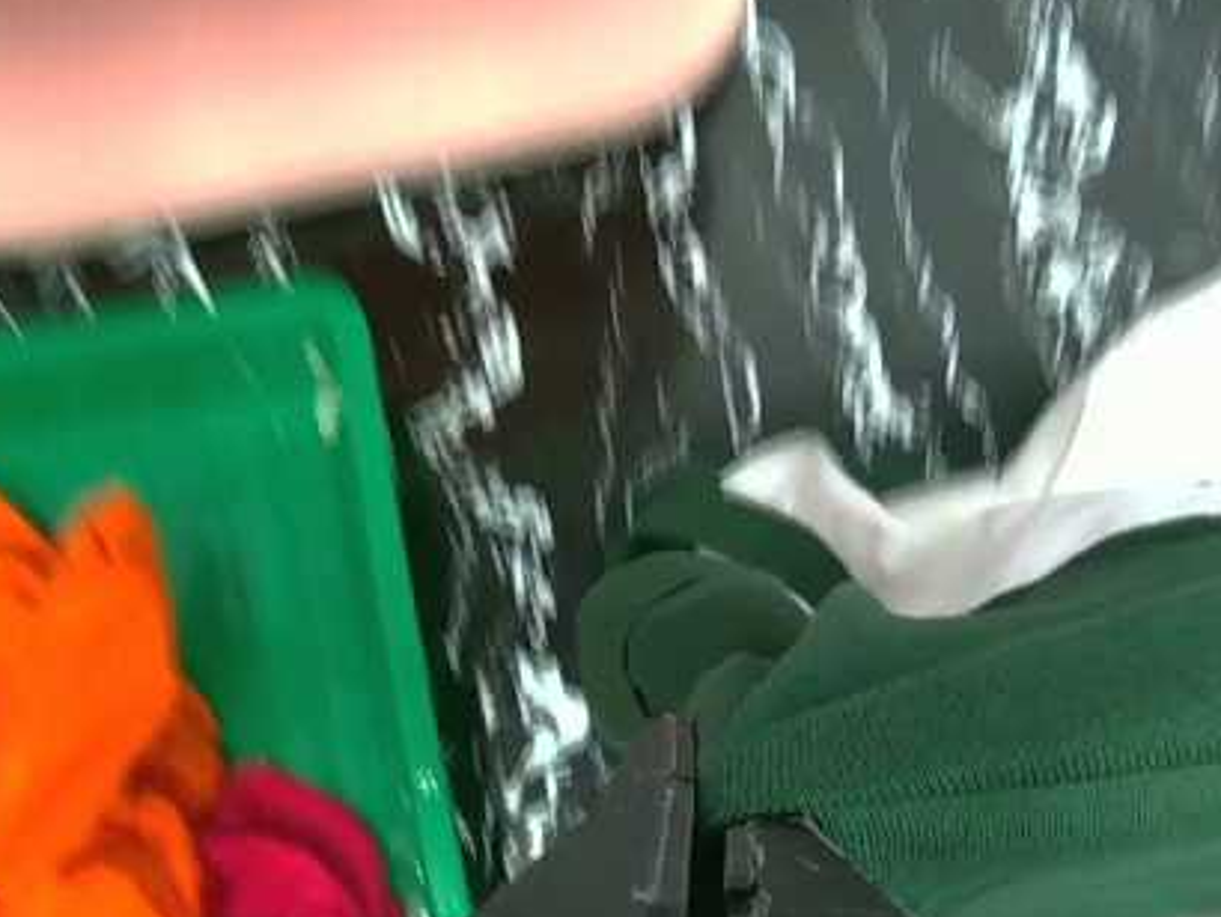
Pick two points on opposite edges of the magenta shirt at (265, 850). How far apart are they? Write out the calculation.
Physical size ~ 6.1 cm
Edges: (201, 850), (382, 850)
Apparent size = 382 - 201 = 181 px
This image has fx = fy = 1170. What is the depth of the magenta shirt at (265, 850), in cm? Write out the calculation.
Distance from the camera = focal length * physical size / apparent size = 1170 * 6.1 / 181 = 39.4 cm
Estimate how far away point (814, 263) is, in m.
0.502
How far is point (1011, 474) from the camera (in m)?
0.465
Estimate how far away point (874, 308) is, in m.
0.501
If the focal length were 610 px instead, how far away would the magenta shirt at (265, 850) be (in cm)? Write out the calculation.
Distance from the camera = focal length * physical size / apparent size = 610 * 6.1 / 181 = 20.6 cm
